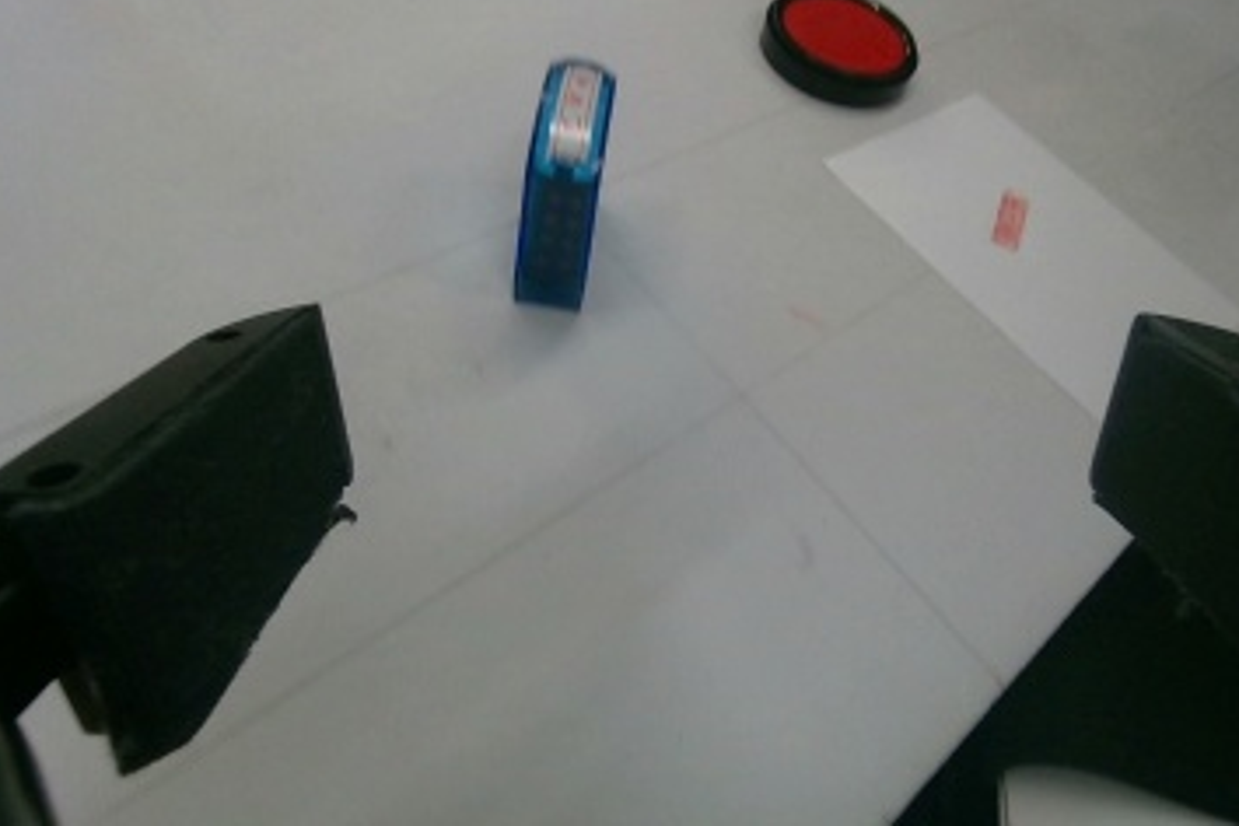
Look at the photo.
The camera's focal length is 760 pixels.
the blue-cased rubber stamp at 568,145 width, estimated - 1.9 centimeters
